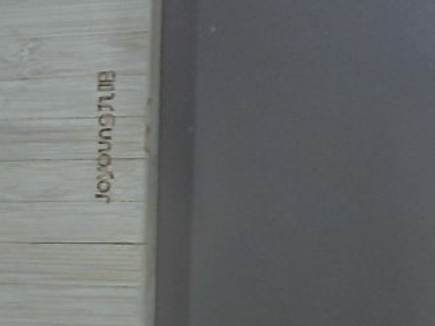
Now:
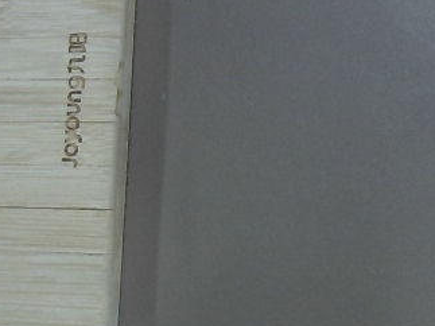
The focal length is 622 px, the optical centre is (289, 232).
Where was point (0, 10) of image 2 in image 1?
[31, 50]
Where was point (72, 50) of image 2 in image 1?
[101, 88]
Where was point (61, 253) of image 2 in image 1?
[98, 287]
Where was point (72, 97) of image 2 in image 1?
[102, 135]
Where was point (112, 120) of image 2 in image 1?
[142, 156]
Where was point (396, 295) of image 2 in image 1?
[425, 322]
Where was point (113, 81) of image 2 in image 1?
[142, 118]
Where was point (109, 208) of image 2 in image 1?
[142, 242]
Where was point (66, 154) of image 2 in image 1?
[99, 190]
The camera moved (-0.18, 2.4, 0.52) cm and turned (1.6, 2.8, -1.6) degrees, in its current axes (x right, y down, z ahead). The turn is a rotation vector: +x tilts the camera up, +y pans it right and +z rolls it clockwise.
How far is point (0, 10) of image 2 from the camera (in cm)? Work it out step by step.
In image 1: (31, 50)
Lens distortion: small
With the camera's turn undone = (31, 50) rotated by (-1.6, -2.8, 1.6) degrees = (2, 57)
Parallax in y = 57 - 10 = 47 px
Pixels from centre = 57 - 232 = -175 px
Depth = (focal length * move down - pixels from centre * move ahead) / parallax = (622 * 2.4 - (-175) * 0.52) / 47 = (1492.8 - (-91)) / 47 = 1583.8 / 47 = 33.7 cm
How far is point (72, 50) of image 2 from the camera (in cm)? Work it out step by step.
In image 1: (101, 88)
Lens distortion: small
With the camera's turn undone = (101, 88) rotated by (-1.6, -2.8, 1.6) degrees = (73, 98)
Parallax in y = 98 - 50 = 48 px
Pixels from centre = 98 - 232 = -134 px
Depth = (focal length * move down - pixels from centre * move ahead) / parallax = (622 * 2.4 - (-134) * 0.52) / 48 = (1492.8 - (-69.68)) / 48 = 1562.48 / 48 = 32.6 cm
